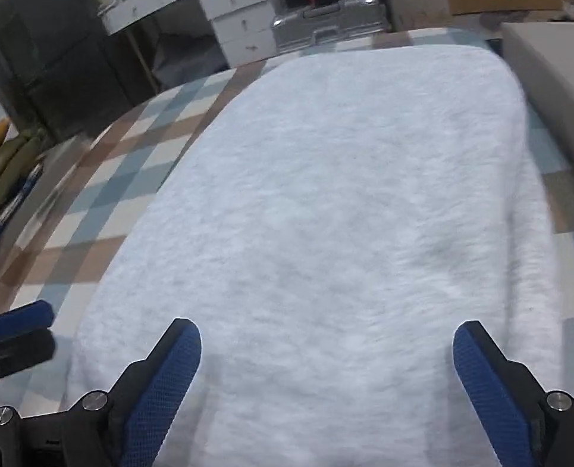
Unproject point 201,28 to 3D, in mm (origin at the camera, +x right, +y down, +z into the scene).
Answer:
(-544, -1218, 1919)

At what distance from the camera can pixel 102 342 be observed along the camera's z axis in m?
0.158

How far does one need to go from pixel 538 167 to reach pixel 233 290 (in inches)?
9.68

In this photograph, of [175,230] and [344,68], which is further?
[344,68]

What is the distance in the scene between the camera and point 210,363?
0.463 ft

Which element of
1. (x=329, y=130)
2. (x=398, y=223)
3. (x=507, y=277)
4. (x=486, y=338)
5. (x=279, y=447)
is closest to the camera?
(x=486, y=338)

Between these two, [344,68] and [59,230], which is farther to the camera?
[59,230]

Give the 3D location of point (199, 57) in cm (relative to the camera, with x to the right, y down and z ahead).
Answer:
(-49.6, -94.2, 178.8)

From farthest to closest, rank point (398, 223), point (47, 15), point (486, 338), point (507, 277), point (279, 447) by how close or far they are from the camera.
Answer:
point (47, 15) > point (398, 223) > point (507, 277) > point (279, 447) > point (486, 338)

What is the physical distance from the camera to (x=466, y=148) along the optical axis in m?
0.181

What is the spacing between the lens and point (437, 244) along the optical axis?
15.9cm

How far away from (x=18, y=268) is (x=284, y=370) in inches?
18.50

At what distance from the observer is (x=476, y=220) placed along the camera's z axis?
5.87 inches

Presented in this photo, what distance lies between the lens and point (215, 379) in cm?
13.7

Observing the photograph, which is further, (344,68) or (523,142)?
(344,68)

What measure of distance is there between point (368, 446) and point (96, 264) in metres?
0.327

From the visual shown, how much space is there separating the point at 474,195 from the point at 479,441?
0.111 meters

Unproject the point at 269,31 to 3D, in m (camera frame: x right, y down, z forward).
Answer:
(-0.104, -0.956, 1.562)

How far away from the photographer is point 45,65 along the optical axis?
177.5cm

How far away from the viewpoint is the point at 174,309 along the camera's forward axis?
161 mm

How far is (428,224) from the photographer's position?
0.169 m

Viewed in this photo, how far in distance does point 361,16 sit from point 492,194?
54.32 inches

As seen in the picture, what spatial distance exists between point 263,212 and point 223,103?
0.388 m
